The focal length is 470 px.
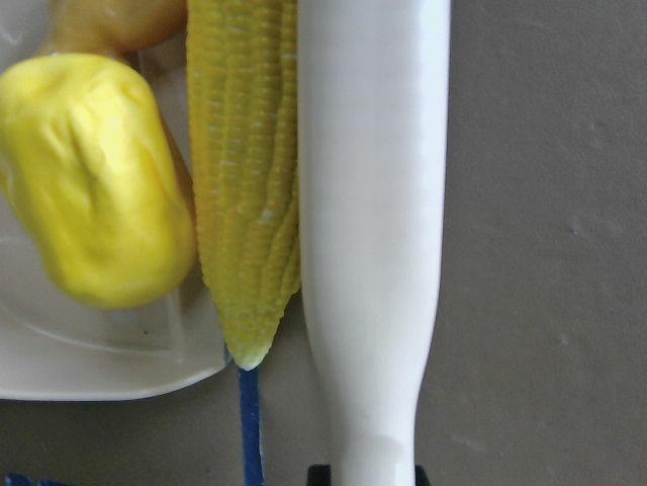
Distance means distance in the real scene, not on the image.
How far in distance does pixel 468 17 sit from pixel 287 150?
88 millimetres

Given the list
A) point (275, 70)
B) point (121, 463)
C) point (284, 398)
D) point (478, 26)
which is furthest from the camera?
point (121, 463)

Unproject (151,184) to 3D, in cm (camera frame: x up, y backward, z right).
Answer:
(1.9, -15.9, -5.9)

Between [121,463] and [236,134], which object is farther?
[121,463]

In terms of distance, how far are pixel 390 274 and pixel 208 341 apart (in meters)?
0.126

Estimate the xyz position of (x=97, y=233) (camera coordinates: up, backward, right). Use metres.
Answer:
(0.003, -0.155, -0.075)

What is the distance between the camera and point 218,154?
5.87 inches

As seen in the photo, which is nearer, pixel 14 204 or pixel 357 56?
pixel 357 56

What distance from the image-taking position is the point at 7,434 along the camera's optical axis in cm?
26.4

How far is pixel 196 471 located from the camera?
228mm

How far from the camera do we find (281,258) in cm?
15.2

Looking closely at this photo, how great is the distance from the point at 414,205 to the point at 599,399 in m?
0.116

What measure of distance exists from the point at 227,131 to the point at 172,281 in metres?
0.061

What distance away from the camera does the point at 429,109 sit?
11.7cm

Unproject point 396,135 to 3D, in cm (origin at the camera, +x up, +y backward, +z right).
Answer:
(2.6, -11.5, 1.8)

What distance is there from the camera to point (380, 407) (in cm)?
11.9

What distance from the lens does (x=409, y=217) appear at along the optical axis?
4.62 inches

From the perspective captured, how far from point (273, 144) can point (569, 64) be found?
0.107 metres

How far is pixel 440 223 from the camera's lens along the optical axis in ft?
0.413

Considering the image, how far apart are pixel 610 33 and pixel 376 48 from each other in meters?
0.098

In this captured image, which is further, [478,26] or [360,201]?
[478,26]

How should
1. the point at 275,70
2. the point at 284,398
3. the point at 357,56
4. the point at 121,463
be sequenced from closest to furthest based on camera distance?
the point at 357,56 < the point at 275,70 < the point at 284,398 < the point at 121,463

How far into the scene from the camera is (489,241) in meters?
0.177
